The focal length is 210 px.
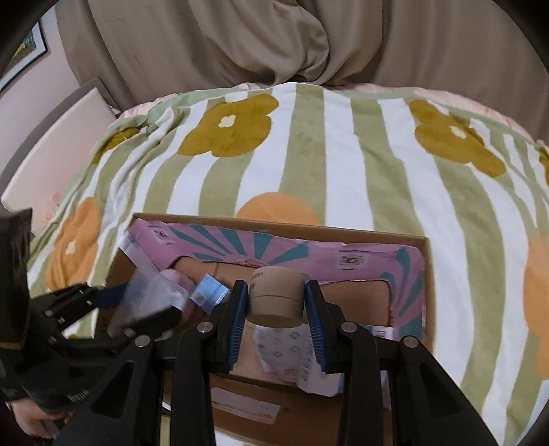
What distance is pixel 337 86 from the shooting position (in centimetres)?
53.2

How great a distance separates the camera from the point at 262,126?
42.2 centimetres

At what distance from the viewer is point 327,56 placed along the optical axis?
1.453 ft

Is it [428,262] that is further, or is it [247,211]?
[247,211]

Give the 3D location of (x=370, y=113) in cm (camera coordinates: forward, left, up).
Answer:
(39.8, -22.5, 28.5)

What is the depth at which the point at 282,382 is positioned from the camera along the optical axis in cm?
18.7

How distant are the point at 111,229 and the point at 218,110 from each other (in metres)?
0.423

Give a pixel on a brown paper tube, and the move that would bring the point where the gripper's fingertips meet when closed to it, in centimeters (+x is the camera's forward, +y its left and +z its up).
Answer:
(276, 296), offset (-2.4, 0.0, 0.5)

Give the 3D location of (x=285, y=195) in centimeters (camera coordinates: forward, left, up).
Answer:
(31.2, -1.6, 5.9)

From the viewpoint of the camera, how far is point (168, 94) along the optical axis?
0.680 meters

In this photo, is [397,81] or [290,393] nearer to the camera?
[290,393]

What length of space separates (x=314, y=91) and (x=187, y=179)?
395 mm

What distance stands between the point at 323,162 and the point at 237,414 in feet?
1.189

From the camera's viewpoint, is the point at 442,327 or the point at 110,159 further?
the point at 110,159

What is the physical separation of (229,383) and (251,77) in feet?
2.685

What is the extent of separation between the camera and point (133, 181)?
0.426 m

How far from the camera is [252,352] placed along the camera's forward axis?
0.213 meters

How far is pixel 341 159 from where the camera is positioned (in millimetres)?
337
